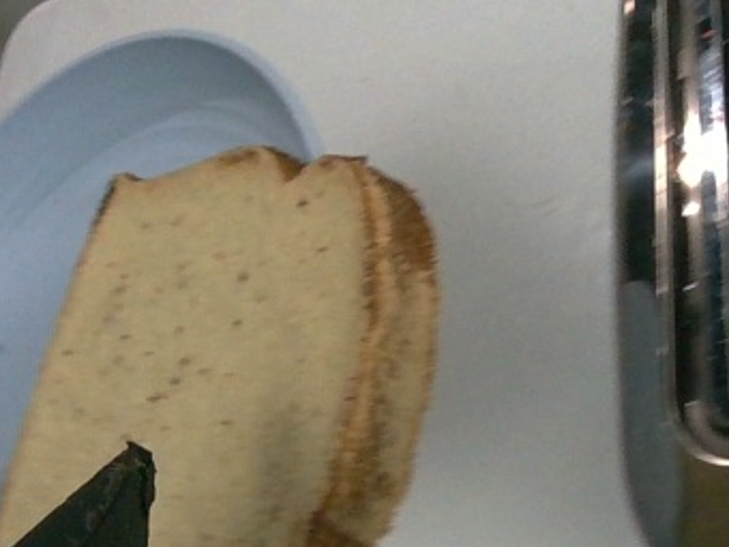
how much do we shift the wrist sideways to center the fingers on the bread at column 243, row 385
(Unit: cm) Tell me briefly. From here, 4 cm to the left.
How far forward, along the gripper's axis, is the bread at column 243, row 385 from the tips of the jaws? (Unit: cm) Tell me briefly. Looks like 5 cm.
